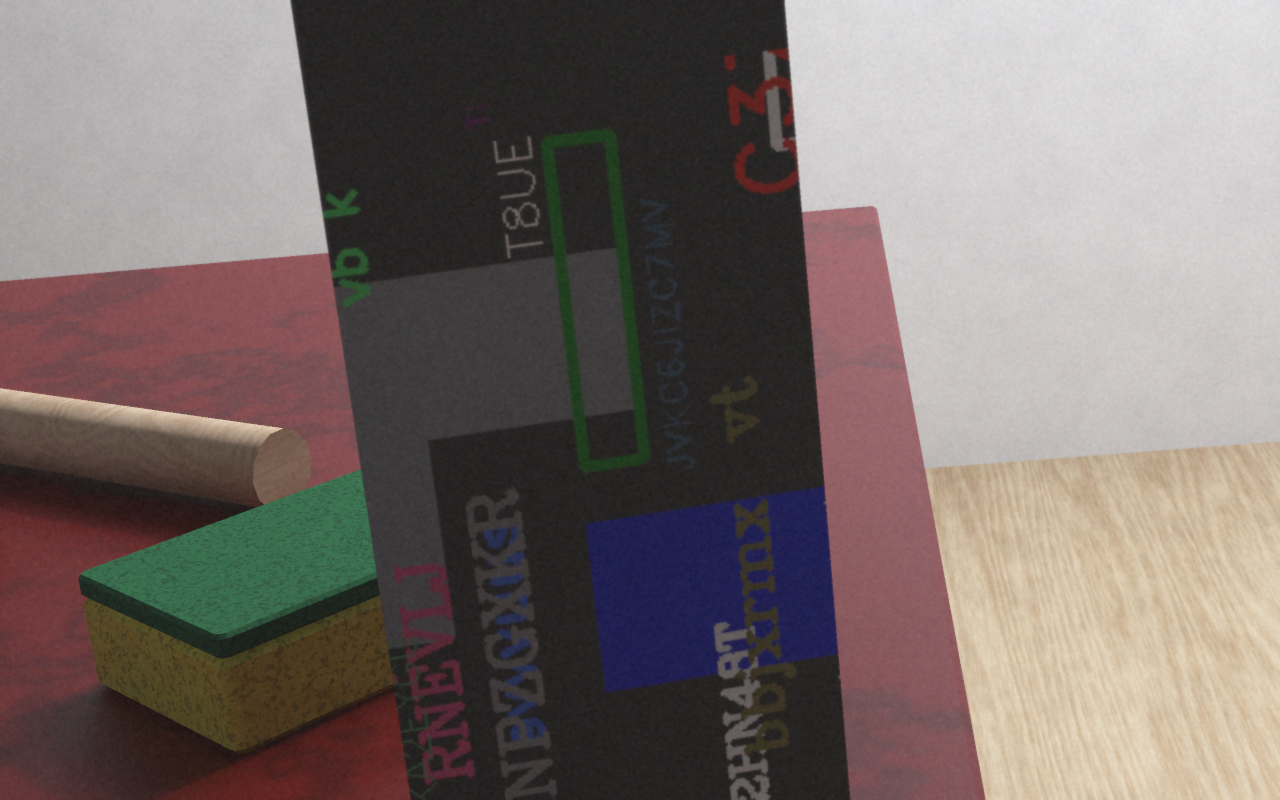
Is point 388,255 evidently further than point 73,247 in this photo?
No

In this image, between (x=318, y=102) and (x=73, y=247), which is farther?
(x=73, y=247)

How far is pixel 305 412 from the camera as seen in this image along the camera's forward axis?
752 millimetres

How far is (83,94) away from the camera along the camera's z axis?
2.831 meters

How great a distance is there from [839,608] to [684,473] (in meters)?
0.271

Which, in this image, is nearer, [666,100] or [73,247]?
[666,100]

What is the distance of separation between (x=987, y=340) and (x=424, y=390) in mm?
2632

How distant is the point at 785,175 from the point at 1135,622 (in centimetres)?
220.2

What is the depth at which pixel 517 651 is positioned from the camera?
0.287 metres

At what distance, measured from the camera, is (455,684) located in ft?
0.942

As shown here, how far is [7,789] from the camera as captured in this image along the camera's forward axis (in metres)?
0.500

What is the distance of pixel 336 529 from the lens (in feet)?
1.807

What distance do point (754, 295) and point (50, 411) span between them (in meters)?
0.468

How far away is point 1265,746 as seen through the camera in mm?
2101

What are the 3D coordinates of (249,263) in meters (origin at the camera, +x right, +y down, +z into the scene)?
(-0.173, -0.060, 0.972)

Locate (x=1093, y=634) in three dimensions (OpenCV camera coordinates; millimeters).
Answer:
(491, 254, 2378)

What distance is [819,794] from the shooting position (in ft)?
0.986

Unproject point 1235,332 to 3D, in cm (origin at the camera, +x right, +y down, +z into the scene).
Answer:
(77.0, -8.7, 283.8)

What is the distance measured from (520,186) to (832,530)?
1.121 feet

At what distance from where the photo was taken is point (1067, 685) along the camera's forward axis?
2.268m

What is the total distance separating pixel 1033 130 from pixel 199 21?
42.00 inches
